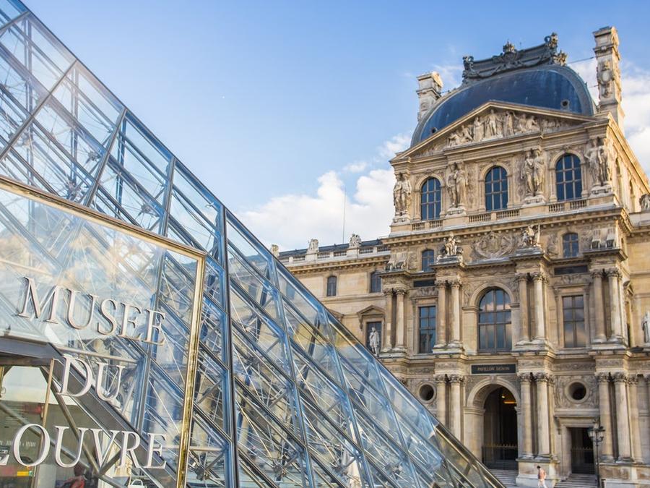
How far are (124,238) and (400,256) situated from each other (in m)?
33.3

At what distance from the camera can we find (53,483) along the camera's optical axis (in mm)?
5308

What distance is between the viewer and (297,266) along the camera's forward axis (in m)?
46.7

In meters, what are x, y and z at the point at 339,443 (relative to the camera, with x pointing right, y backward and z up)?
(0.27, -12.89, -3.66)

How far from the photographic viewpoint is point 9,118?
10.1 metres

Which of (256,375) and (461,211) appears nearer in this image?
(256,375)

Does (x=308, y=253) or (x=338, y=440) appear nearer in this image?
(x=338, y=440)

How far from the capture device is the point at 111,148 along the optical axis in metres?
10.7

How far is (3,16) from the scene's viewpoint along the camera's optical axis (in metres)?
10.7

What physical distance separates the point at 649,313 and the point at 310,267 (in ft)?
68.2

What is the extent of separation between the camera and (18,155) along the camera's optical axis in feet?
31.3

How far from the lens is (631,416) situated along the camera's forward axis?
31.7 meters

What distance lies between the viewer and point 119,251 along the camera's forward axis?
6.29 metres

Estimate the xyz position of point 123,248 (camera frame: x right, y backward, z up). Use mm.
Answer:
(-1817, -6348, -39)

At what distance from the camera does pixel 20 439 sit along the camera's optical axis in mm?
5136

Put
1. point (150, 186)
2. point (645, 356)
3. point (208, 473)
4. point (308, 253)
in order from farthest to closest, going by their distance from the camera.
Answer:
point (308, 253)
point (645, 356)
point (150, 186)
point (208, 473)

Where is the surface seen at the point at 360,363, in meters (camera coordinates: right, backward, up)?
(0.83, -16.36, -2.77)

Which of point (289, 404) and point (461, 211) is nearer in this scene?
point (289, 404)

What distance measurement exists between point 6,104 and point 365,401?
9308 millimetres

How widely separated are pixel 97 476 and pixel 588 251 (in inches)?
1208

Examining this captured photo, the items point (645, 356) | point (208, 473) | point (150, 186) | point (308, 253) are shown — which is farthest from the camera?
point (308, 253)

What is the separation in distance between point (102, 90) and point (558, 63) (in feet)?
116

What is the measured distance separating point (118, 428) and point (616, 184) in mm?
33986
